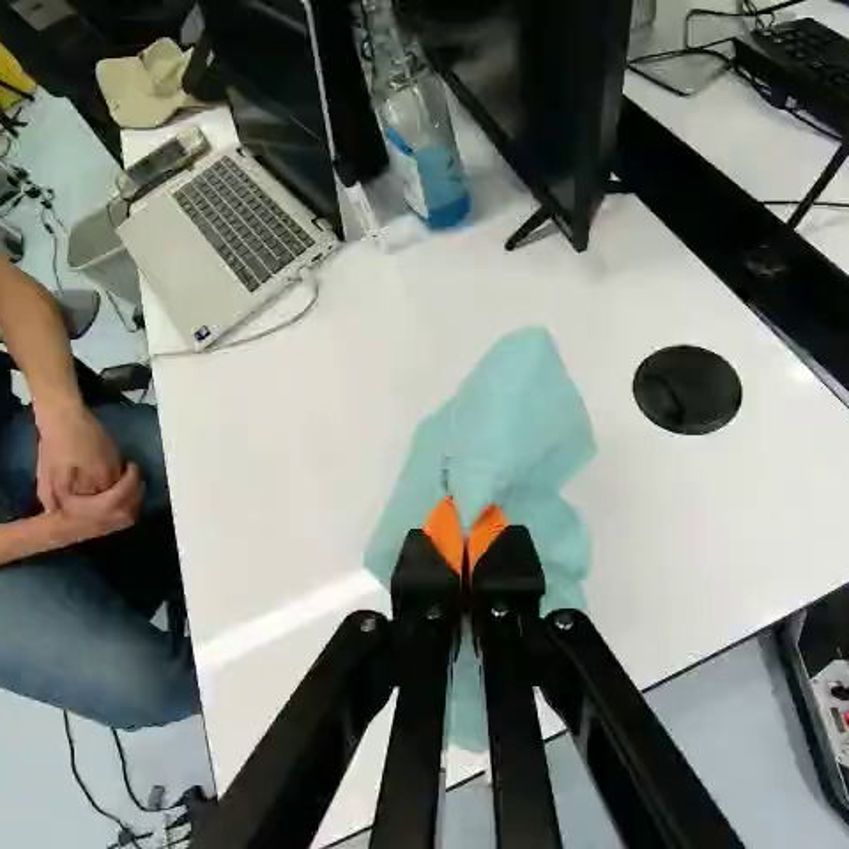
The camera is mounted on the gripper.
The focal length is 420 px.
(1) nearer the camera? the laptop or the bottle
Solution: The bottle.
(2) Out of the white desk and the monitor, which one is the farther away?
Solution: The white desk.
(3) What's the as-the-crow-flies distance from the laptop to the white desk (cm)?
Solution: 31.3 centimeters.
